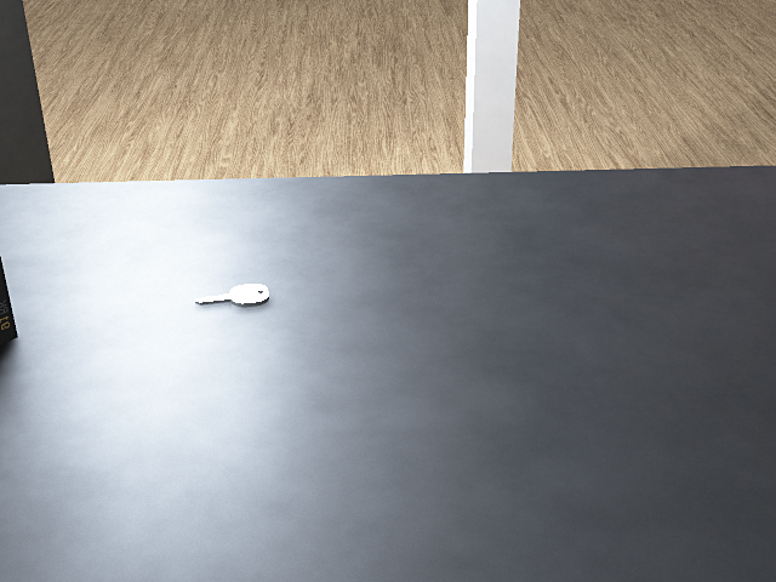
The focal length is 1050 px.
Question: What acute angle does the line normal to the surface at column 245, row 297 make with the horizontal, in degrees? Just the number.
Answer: 88

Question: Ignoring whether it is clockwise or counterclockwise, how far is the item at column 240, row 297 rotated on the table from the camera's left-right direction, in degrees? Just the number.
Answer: 13

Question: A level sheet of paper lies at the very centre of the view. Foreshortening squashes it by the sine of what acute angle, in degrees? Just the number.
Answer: 30

